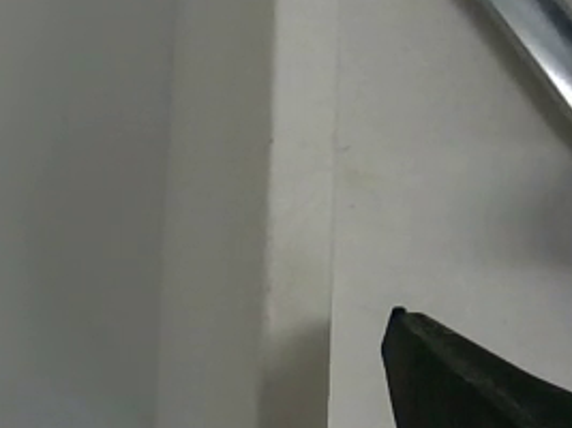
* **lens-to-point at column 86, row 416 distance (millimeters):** 404
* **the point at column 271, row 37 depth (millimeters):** 169
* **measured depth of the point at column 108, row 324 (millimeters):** 412
